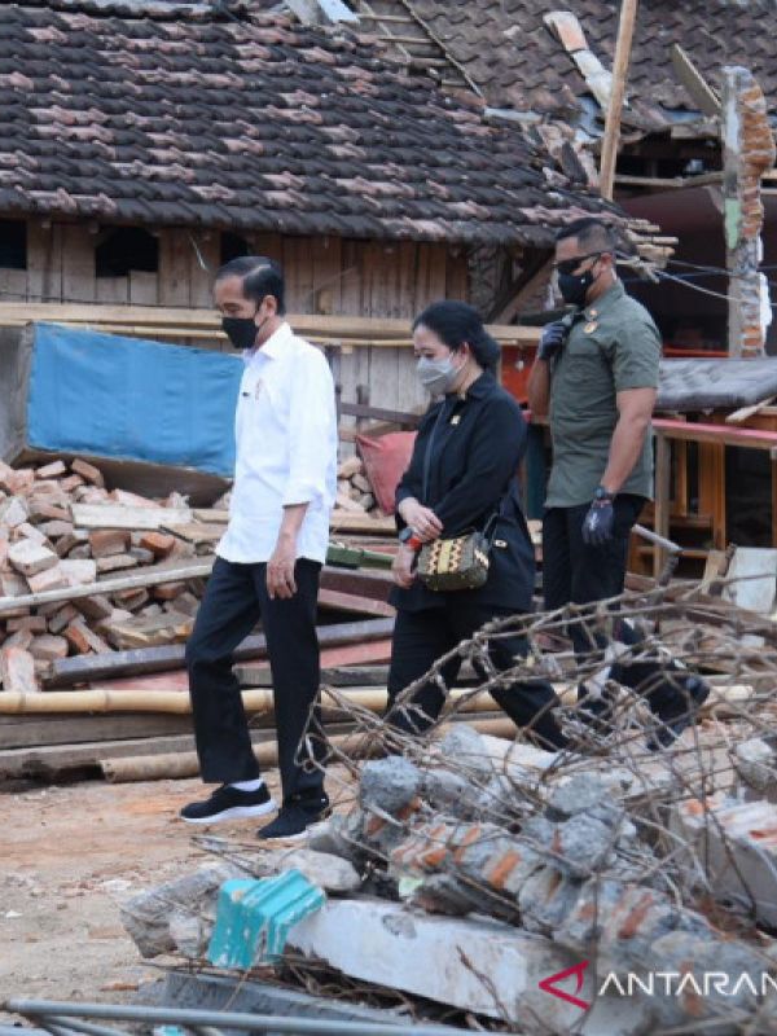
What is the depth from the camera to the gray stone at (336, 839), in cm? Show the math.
Edge pixels: (305, 847), (361, 847)
True size across the line of sight: about 14.1 cm
Apparent size = 361 - 305 = 56 px
Focal length: about 1740 px
Depth = focal length * true size / apparent size = 1740 * 14.1 / 56 = 438.1 cm
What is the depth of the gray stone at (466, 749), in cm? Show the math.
Edge pixels: (438, 758), (490, 758)
True size across the line of sight: about 14.0 cm
Apparent size = 490 - 438 = 52 px
Depth = focal length * true size / apparent size = 1740 * 14.0 / 52 = 468.5 cm
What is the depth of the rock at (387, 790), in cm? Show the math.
Edge pixels: (359, 784), (422, 784)
True size across the line of sight: about 16.0 cm
Apparent size = 422 - 359 = 63 px
Depth = focal length * true size / apparent size = 1740 * 16.0 / 63 = 441.9 cm
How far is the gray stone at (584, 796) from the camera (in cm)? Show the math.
Edge pixels: (545, 803), (622, 803)
True size across the line of sight: about 17.1 cm
Apparent size = 622 - 545 = 77 px
Depth = focal length * true size / apparent size = 1740 * 17.1 / 77 = 386.4 cm
